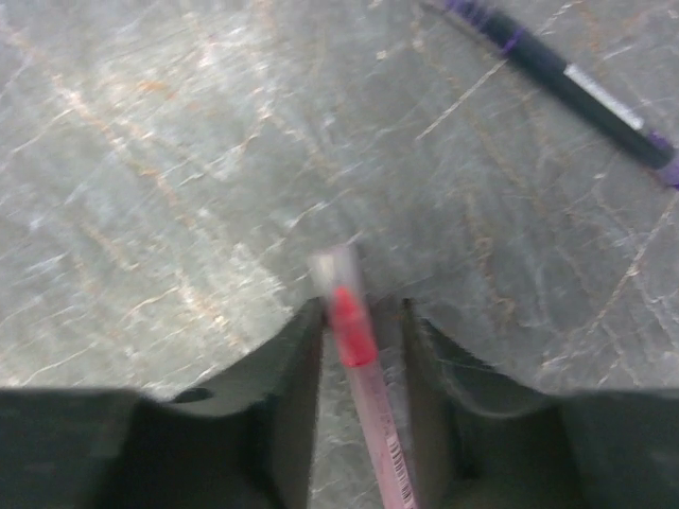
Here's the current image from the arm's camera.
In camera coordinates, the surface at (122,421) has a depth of 1.3 in.
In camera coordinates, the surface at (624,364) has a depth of 6.3 in.
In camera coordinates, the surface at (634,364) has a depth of 6.3 in.
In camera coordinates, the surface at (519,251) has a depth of 6.0 in.
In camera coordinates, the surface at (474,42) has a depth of 5.4 in.
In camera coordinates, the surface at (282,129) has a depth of 5.6 in.
